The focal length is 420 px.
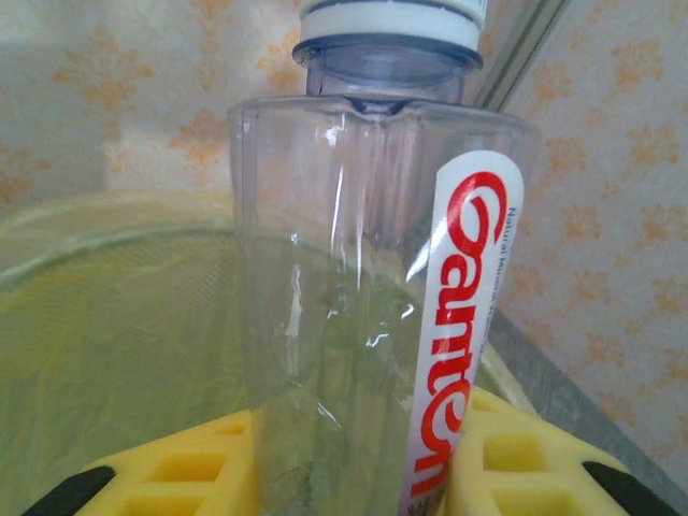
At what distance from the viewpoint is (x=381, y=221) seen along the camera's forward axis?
62 millimetres

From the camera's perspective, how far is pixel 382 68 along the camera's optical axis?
0.07 meters

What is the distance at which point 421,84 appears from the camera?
6.6 centimetres

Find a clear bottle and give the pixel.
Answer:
(355, 269)

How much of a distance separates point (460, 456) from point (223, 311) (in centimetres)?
20.6

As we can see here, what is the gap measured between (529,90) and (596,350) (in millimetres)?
378

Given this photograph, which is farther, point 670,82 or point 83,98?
point 670,82

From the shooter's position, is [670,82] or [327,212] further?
[670,82]

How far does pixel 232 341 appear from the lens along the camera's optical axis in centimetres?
27.7

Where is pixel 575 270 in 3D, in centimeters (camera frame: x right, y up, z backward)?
(33.3, -1.6, -59.1)

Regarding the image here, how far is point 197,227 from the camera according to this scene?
205 millimetres

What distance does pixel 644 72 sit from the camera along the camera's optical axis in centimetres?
46.3

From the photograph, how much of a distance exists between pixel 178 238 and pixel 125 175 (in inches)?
6.66

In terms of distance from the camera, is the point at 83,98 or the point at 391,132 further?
the point at 83,98

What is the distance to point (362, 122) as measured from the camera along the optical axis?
62 mm

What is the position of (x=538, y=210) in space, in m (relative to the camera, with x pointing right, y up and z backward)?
(0.286, 0.070, -0.603)

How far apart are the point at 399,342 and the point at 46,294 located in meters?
0.17

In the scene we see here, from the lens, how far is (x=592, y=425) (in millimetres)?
546
